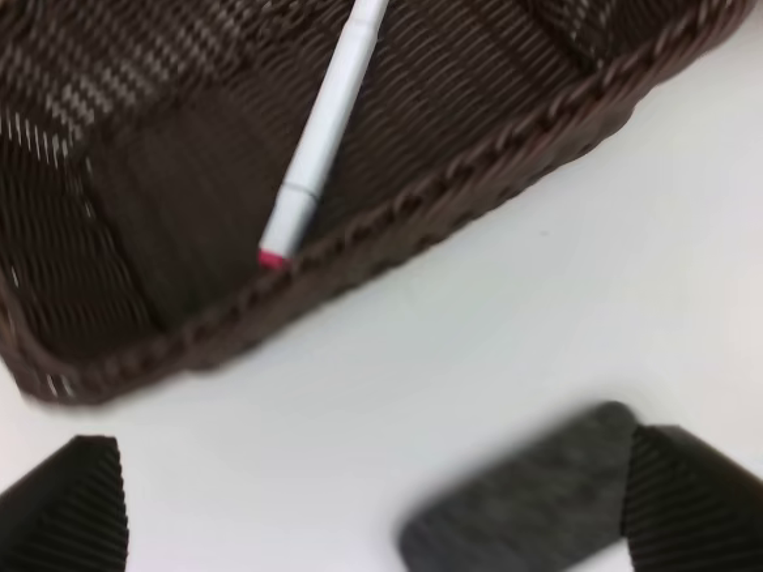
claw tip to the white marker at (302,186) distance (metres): 0.240
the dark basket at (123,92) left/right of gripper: left
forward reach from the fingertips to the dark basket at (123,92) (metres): 0.285
